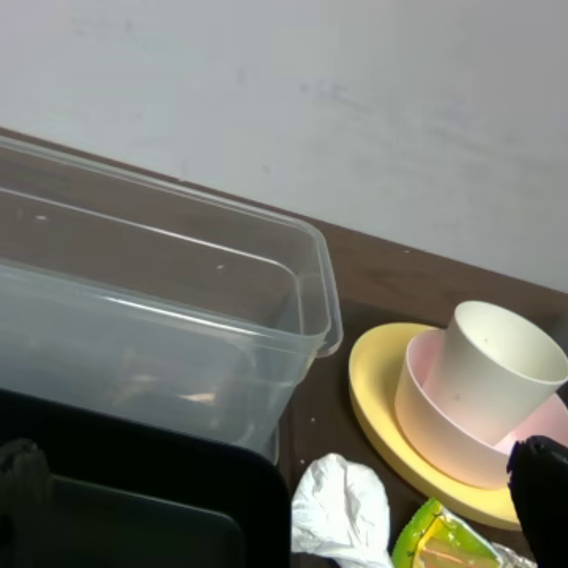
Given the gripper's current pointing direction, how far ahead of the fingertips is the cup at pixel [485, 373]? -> I'd say 17.4 cm.
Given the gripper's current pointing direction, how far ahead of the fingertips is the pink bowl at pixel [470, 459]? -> I'd say 15.6 cm.
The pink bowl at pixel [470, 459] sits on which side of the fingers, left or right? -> I'm going with right.
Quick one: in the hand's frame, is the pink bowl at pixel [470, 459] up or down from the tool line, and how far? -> The gripper should go 15.5 cm down.
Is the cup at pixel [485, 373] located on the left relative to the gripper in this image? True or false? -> False
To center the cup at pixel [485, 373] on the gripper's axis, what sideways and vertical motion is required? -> Move 12.1 cm right and 10.5 cm down.
